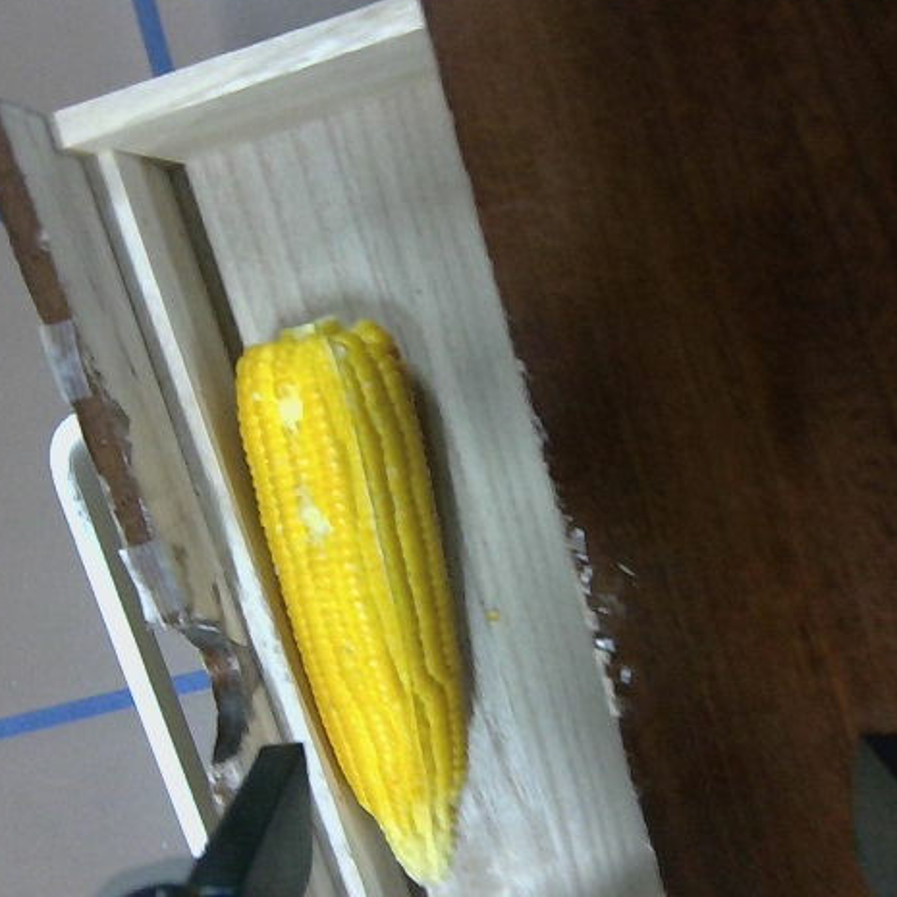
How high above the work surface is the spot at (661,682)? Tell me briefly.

It's 0.0 inches up.

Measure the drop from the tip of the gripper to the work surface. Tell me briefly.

The tips are 2.2 inches up.

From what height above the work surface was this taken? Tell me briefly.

The camera is at 8.2 inches.

